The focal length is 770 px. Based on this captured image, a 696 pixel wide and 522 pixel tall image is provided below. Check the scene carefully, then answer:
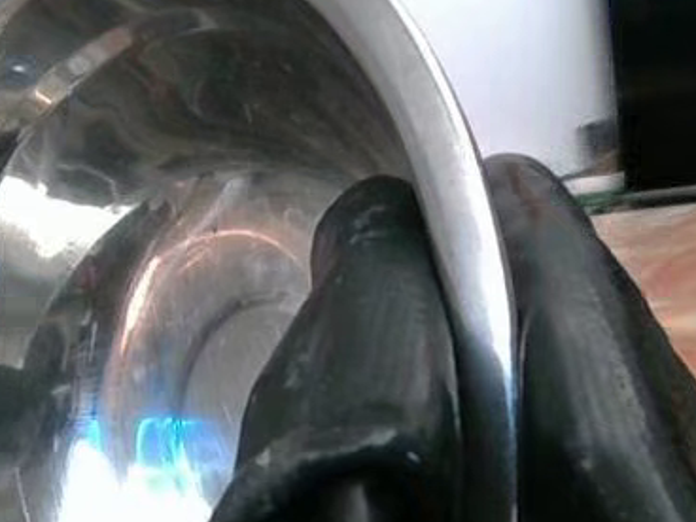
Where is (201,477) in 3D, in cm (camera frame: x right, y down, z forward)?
(-2.7, 4.0, 14.3)

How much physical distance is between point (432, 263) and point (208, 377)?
90mm

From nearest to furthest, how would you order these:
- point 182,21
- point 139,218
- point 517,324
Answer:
1. point 517,324
2. point 182,21
3. point 139,218

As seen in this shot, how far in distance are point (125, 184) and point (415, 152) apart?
0.299ft

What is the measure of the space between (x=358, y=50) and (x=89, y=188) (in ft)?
0.289

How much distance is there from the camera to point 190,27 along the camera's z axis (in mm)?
118

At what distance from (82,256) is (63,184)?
0.046ft

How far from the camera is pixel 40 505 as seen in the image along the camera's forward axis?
15.2cm

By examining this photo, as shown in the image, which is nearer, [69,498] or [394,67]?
[394,67]

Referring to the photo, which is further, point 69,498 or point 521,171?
point 69,498

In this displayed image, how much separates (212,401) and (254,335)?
16 mm

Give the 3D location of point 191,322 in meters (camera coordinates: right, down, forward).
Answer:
(-0.029, 0.012, 0.146)

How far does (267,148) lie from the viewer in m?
0.131

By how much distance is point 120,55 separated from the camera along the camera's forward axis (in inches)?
5.10

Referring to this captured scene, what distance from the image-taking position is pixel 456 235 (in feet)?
0.203

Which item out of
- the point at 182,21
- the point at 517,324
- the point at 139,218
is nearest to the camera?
the point at 517,324

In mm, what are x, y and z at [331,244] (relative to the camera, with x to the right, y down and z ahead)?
(-1, -1, 69)

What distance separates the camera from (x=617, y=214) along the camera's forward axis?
0.768 m

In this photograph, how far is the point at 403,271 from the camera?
0.203 feet

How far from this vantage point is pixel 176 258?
147 mm

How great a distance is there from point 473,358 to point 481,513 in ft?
0.041

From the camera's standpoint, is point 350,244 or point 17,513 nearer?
point 350,244

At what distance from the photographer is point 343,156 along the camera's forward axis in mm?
118
